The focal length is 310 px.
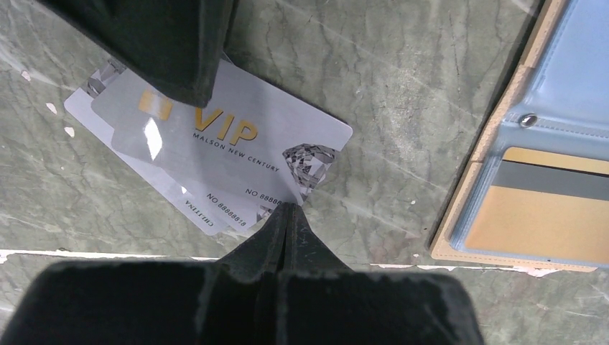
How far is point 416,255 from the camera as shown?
0.564ft

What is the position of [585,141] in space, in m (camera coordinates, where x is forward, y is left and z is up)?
(0.133, -0.123, 0.014)

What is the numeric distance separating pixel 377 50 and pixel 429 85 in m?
0.026

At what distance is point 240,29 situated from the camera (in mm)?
113

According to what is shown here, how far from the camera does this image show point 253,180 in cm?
14.1

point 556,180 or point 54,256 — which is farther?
point 54,256

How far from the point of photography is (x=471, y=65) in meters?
0.123

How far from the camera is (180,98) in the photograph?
0.092 metres

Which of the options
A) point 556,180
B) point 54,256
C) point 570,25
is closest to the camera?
point 570,25

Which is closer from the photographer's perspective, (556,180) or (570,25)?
(570,25)

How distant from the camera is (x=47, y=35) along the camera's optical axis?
0.366ft

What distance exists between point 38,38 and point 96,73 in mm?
21

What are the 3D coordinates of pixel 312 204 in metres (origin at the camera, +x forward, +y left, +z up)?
(0.152, -0.004, -0.015)

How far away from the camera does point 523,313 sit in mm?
202

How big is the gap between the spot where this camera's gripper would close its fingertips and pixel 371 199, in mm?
40

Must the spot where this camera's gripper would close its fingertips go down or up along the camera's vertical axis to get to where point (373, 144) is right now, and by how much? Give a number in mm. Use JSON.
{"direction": "up", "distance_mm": 31}

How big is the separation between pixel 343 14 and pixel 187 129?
7.6cm

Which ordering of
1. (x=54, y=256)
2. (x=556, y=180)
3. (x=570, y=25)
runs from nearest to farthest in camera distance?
(x=570, y=25) → (x=556, y=180) → (x=54, y=256)

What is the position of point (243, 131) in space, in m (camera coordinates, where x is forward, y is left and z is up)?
(0.130, 0.025, 0.018)

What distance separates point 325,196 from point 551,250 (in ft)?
0.393

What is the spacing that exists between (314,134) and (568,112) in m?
0.106

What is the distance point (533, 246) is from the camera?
155mm

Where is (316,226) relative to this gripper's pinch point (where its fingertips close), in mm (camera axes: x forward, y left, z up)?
(10, -13, -9)

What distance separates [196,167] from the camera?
0.136 metres

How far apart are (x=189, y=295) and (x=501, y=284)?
0.212 metres

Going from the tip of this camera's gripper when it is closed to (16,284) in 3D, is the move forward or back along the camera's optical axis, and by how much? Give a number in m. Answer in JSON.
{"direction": "forward", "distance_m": 0.021}
